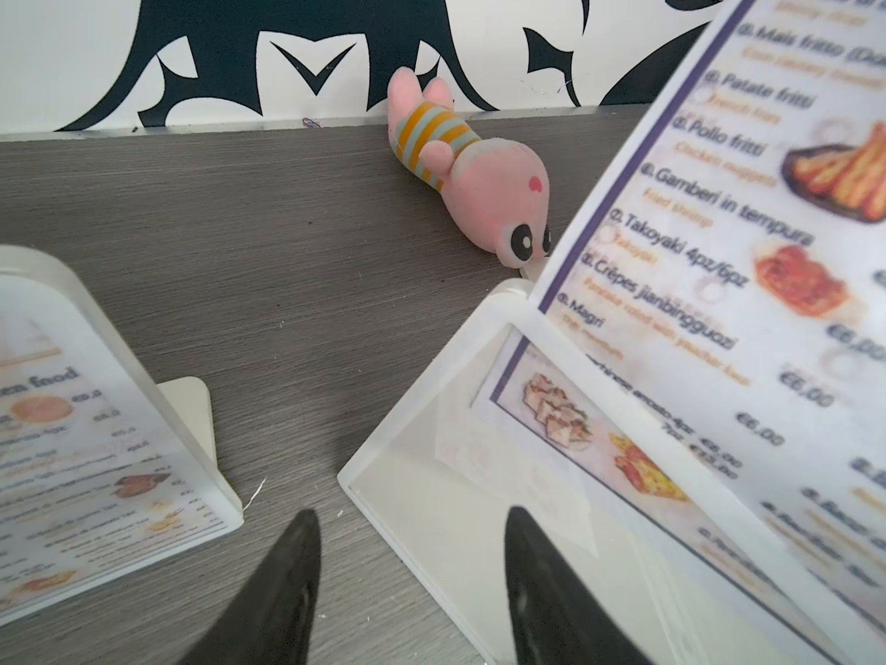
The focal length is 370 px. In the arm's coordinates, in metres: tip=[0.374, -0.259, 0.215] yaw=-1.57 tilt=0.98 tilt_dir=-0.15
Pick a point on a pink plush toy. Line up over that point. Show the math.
Pink plush toy: pixel (486, 176)
Going straight down, the gripper lands at: (346, 532)
Error right in the picture ≈ 0.097 m
Error up in the picture ≈ 0.257 m
Picture right, in the arm's axes = (cos(yaw), sin(yaw)) = (cos(-1.57), sin(-1.57)) = (0.001, -1.000)
Picture up, in the arm's axes = (-sin(yaw), cos(yaw)) = (1.000, 0.001)
Move = error right × picture right + error up × picture up = 0.097 × (0.001, -1.000) + 0.257 × (1.000, 0.001) = (0.257, -0.097) m
New position = tip + move = (0.374, -0.259) + (0.257, -0.097) = (0.631, -0.356) m
Distance to move = √(0.257² + (-0.097)²) = 0.275 m
Lined up before the move (within 0.02 m)? 0.275 ≥ 0.02, so no
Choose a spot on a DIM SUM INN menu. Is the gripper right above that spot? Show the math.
DIM SUM INN menu: pixel (733, 282)
Going straight down, the gripper lands at: (346, 532)
Error right in the picture ≈ 0.077 m
Error up in the picture ≈ 0.052 m
Picture right, in the arm's axes = (cos(yaw), sin(yaw)) = (cos(-1.57), sin(-1.57)) = (0.001, -1.000)
Picture up, in the arm's axes = (-sin(yaw), cos(yaw)) = (1.000, 0.001)
Move = error right × picture right + error up × picture up = 0.077 × (0.001, -1.000) + 0.052 × (1.000, 0.001) = (0.052, -0.077) m
New position = tip + move = (0.374, -0.259) + (0.052, -0.077) = (0.426, -0.336) m
Distance to move = √(0.052² + (-0.077)²) = 0.093 m
Lined up (within 0.02 m)? 0.093 ≥ 0.02, so no
